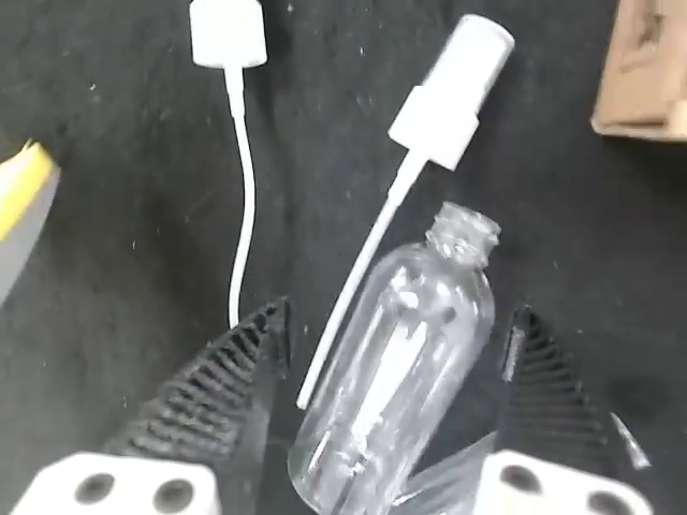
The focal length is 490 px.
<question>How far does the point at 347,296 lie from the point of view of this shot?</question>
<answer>0.169 metres.</answer>
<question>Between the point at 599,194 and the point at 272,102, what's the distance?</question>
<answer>0.111 metres.</answer>
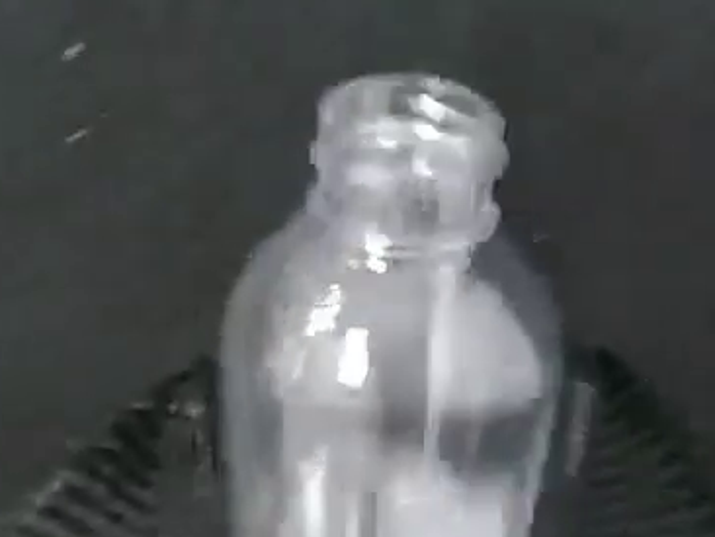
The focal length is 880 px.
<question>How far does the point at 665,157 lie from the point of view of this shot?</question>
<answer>0.130 metres.</answer>
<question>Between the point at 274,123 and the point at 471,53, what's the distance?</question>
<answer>0.029 metres.</answer>
